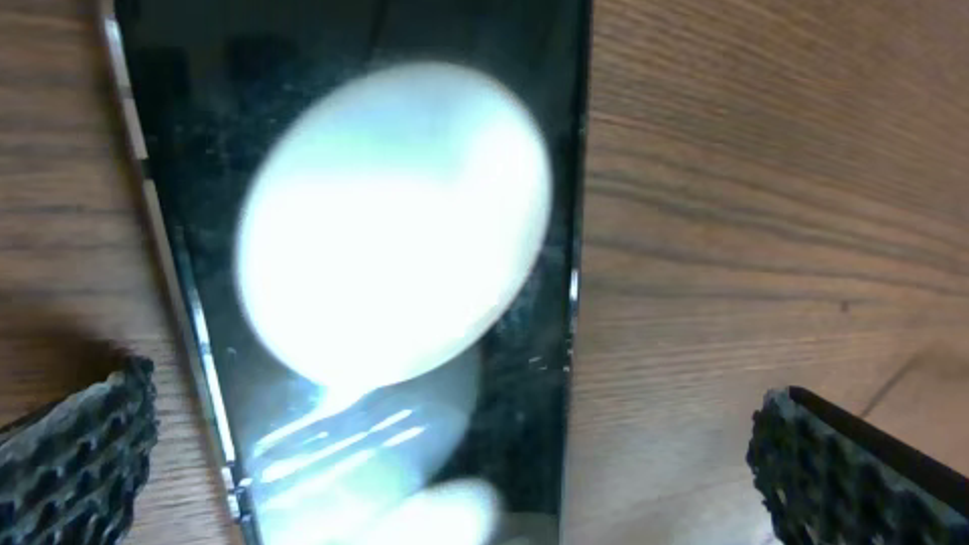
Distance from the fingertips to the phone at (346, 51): 0.055m.
